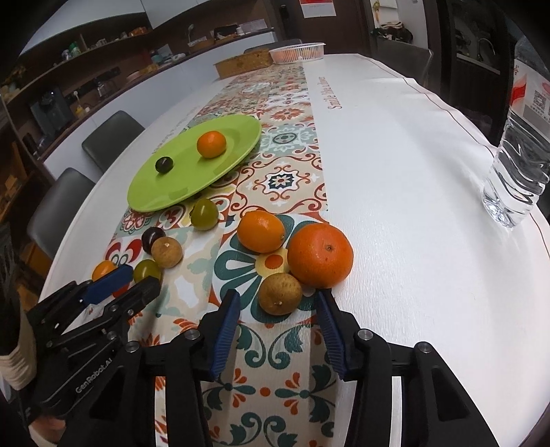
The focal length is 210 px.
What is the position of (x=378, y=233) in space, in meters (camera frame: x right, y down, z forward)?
(0.077, -0.002, 0.149)

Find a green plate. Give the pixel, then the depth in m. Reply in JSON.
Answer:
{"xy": [165, 192], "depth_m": 0.244}

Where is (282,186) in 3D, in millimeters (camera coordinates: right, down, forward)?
(4, -49, 202)

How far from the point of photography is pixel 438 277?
0.117 meters

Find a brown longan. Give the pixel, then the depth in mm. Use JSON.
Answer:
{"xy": [279, 293], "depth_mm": 115}

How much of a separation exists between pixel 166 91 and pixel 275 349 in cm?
184.5

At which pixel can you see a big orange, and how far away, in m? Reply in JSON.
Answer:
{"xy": [320, 255], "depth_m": 0.116}

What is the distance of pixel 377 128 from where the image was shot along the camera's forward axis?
23.4 cm

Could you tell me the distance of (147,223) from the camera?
0.227m

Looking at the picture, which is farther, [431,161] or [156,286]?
[431,161]

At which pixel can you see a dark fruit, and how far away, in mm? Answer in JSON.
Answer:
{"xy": [163, 164], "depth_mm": 267}

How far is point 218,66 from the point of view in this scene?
2.400 ft

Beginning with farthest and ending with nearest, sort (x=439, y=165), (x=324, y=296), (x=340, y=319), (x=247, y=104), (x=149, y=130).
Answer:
(x=149, y=130)
(x=247, y=104)
(x=439, y=165)
(x=324, y=296)
(x=340, y=319)

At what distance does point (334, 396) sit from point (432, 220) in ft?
0.492

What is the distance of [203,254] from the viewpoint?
176 millimetres

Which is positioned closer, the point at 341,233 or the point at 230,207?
the point at 341,233

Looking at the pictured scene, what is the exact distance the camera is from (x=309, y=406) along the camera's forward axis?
9.3 centimetres

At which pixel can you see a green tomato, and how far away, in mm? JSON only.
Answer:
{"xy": [147, 270], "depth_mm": 154}

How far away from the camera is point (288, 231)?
16.9 cm

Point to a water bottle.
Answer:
[519, 154]

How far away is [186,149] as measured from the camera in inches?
12.16

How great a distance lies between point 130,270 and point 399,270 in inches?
8.73
